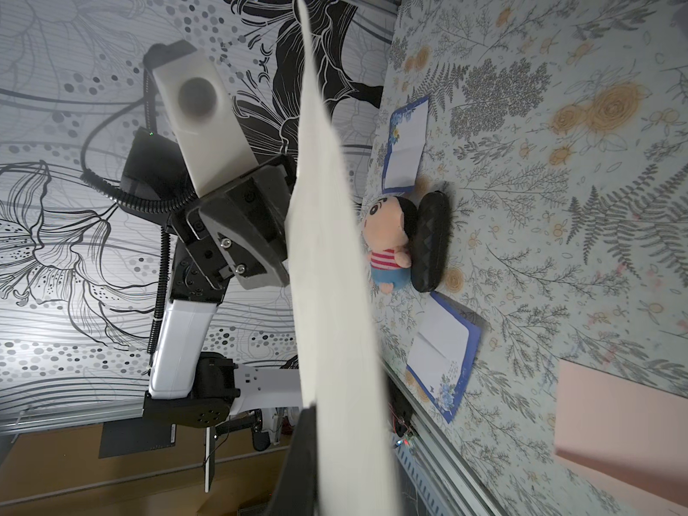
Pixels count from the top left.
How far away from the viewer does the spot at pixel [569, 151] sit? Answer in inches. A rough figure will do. About 14 in
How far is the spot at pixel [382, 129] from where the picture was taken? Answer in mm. About 703 mm
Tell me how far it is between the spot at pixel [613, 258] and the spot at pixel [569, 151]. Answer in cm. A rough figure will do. About 12 cm
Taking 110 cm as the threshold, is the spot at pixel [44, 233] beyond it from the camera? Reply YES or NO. NO
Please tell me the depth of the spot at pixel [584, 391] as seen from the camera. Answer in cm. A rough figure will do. About 34 cm
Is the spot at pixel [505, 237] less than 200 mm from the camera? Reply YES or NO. NO
